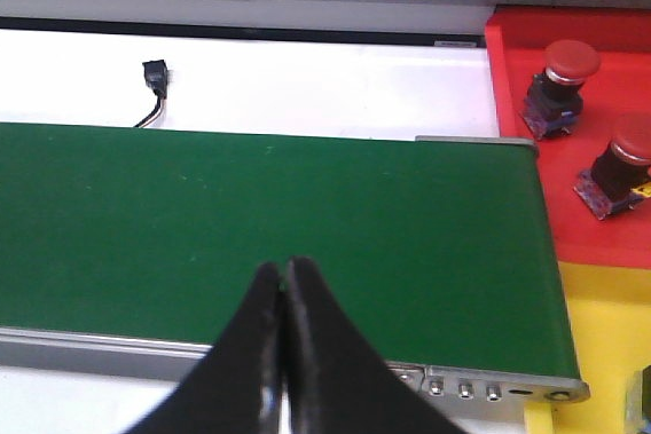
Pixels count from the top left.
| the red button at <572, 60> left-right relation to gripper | Right. |
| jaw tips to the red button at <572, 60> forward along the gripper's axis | 31 centimeters. |
